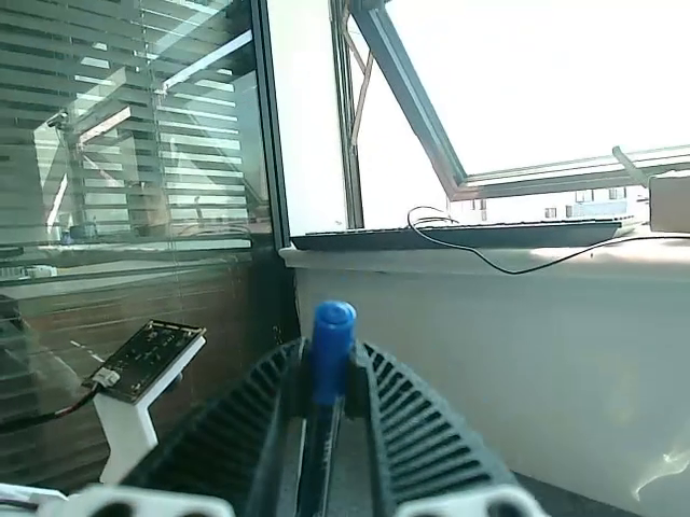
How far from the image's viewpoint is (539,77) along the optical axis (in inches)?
32.30

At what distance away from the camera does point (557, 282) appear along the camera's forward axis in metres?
0.489

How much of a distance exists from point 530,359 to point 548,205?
0.489 m

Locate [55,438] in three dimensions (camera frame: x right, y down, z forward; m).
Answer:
(-0.385, 0.230, 0.621)

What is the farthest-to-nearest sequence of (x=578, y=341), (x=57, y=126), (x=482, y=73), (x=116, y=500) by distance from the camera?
(x=482, y=73) → (x=57, y=126) → (x=578, y=341) → (x=116, y=500)

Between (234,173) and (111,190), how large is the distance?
184 mm

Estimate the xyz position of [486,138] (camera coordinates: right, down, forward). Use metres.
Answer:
(0.258, -0.240, 0.970)

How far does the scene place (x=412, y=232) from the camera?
560mm

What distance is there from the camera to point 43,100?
0.606 metres

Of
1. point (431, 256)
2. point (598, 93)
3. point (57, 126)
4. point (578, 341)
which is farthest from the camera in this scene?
point (598, 93)

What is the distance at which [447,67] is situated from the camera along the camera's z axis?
3.015 feet

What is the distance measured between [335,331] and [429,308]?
0.508m

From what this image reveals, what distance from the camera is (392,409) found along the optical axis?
0.099 m

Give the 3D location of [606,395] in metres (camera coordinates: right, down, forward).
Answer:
(0.244, 0.134, 0.478)

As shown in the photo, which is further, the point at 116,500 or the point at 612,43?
the point at 612,43

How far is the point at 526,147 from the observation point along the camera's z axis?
3.038 ft

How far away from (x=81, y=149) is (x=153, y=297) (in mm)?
218

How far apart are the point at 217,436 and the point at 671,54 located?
0.814m

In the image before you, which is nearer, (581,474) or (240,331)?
(581,474)

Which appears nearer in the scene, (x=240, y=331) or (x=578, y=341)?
(x=578, y=341)

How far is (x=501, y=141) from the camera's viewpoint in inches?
37.46

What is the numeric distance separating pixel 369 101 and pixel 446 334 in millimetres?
535

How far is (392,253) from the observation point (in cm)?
59.9
